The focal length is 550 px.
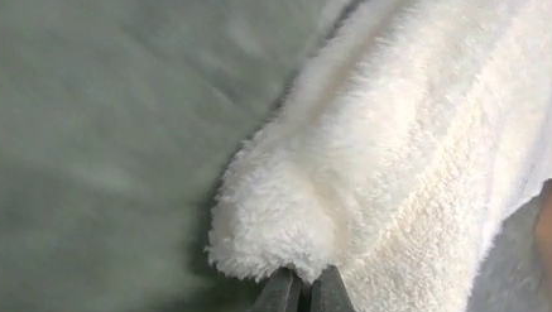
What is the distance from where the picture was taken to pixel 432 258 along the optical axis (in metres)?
0.164

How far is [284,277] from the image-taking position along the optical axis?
0.418 ft

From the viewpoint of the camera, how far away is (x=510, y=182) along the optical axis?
0.204m

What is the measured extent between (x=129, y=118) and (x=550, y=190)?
0.381 m

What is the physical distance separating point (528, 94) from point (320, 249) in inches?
4.32

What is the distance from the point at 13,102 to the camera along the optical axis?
0.328 ft

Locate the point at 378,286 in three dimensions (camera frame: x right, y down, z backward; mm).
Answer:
(30, 38, -156)

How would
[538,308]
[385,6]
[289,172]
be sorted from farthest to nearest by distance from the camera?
[538,308] > [385,6] > [289,172]

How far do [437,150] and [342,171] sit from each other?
3.6cm

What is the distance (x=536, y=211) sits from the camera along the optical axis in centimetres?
39.8

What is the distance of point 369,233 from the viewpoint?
0.150m

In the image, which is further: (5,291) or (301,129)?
(301,129)

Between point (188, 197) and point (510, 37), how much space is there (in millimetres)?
119

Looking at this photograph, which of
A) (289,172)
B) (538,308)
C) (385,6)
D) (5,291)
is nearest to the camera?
(5,291)

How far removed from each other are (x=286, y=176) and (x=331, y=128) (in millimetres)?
17

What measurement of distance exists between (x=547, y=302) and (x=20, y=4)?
590 millimetres

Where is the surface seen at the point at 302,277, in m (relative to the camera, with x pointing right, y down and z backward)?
(0.007, 0.030, -0.131)

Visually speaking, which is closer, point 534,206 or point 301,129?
point 301,129

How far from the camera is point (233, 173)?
139 millimetres

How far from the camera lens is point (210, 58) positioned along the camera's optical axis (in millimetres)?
129

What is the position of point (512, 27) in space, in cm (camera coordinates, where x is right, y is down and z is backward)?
(7.8, -4.3, -17.8)

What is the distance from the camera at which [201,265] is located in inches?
5.65
